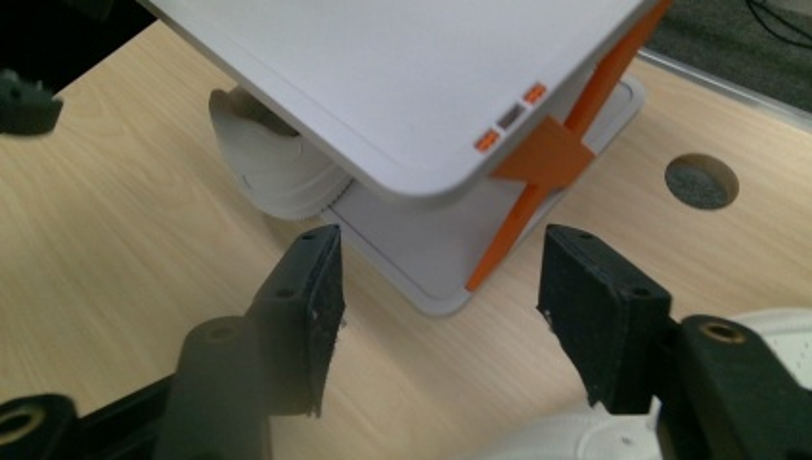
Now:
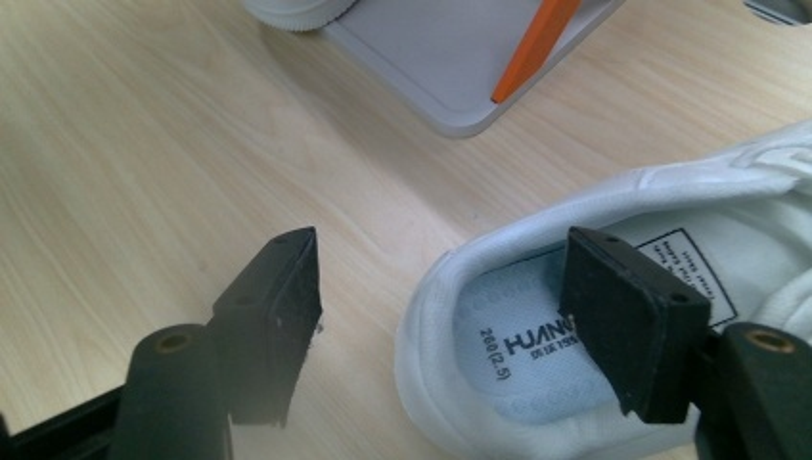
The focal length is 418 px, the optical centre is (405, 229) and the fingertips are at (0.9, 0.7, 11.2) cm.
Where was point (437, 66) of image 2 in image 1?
[418, 253]
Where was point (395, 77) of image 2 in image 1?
[382, 263]
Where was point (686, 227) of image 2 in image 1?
out of view
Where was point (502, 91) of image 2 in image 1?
[475, 279]
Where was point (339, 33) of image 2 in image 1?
[332, 219]
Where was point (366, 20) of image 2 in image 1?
[353, 206]
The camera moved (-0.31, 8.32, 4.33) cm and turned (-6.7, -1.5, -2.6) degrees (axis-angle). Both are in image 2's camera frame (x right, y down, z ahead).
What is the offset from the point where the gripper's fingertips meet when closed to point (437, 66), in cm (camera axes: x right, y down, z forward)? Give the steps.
Same point in image 1: (418, 253)
Lens distortion: small
With the camera's turn undone = (418, 253) rotated by (6.7, 1.5, 2.6) degrees = (429, 205)
Disparity in y = 205 - 66 = 139 px
Pixels from centre = 205 - 229 = -24 px
Depth = (focal length * move down - pixels from centre * move ahead) / disparity = (418 * 8.32 - (-24) * 4.33) / 139 = (3477.76 - (-103.92)) / 139 = 3581.68 / 139 = 25.8 cm
Right of the camera = (x - centre x) * depth / focal length = (437 - 405) * 25.8 / 418 = 2.0 cm
Down from the camera = (y - centre y) * depth / focal length = (66 - 229) * 25.8 / 418 = -10.1 cm
From the fingertips = (right, down, depth) - fingertips = (2.0, -10.1, 25.8) - (0.9, 0.7, 11.2) = (1.1, -10.8, 14.6) cm
If I closed now, would that point be between the fingertips? no
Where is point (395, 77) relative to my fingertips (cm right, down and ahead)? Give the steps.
Same point in image 1: (382, 263)
Lens distortion: small
With the camera's turn undone = (382, 263) rotated by (6.7, 1.5, 2.6) degrees = (393, 213)
Disparity in y = 213 - 77 = 136 px
Pixels from centre = 213 - 229 = -16 px
Depth = (focal length * move down - pixels from centre * move ahead) / disparity = (418 * 8.32 - (-16) * 4.33) / 136 = (3477.76 - (-69.28)) / 136 = 3547.04 / 136 = 26.1 cm
Right of the camera = (x - centre x) * depth / focal length = (395 - 405) * 26.1 / 418 = -0.6 cm
Down from the camera = (y - centre y) * depth / focal length = (77 - 229) * 26.1 / 418 = -9.5 cm
From the fingertips = (right, down, depth) - fingertips = (-0.6, -9.5, 26.1) - (0.9, 0.7, 11.2) = (-1.5, -10.2, 14.9) cm
If I closed now, would that point be between the fingertips? no
